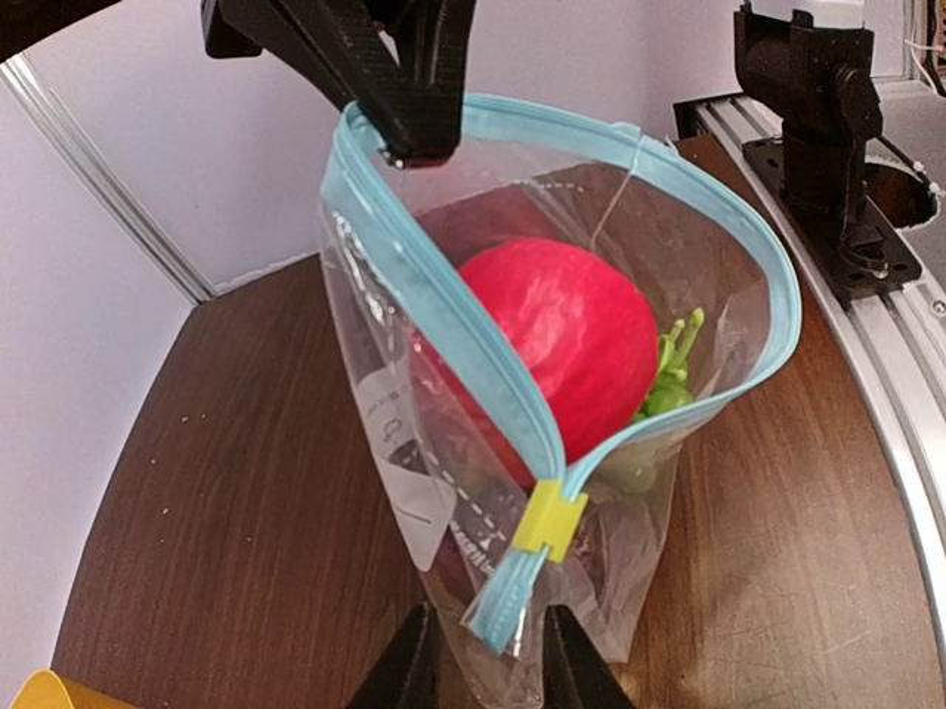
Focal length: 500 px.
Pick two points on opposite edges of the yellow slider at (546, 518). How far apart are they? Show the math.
Real span ~ 1.1 cm
Opposite edges: (525, 510), (576, 531)
Span in the image = sqrt((576 - 525)**2 + (531 - 510)**2) = 55 px
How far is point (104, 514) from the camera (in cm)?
42.2
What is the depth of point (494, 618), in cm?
8.7
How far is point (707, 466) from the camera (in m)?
0.234
